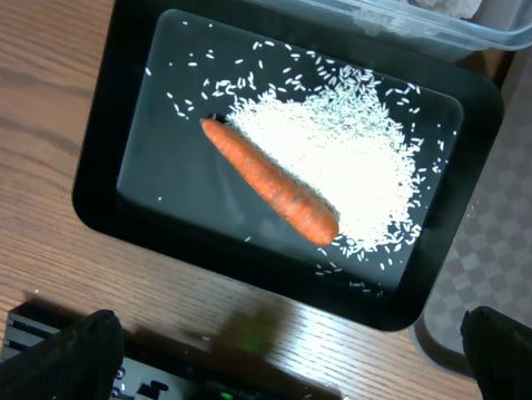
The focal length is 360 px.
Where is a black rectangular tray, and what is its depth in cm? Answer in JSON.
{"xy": [139, 137], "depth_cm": 29.6}
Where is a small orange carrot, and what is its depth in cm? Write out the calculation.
Location: (295, 204)
Edges: (202, 129), (334, 237)
Size in the image = sqrt((334 - 202)**2 + (237 - 129)**2) = 171 px
Physical size ~ 13.1 cm
Depth = focal length * physical size / size in the image = 360 * 13.1 / 171 = 27.6 cm
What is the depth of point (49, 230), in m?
0.32
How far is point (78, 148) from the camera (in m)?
0.30
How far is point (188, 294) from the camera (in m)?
0.31
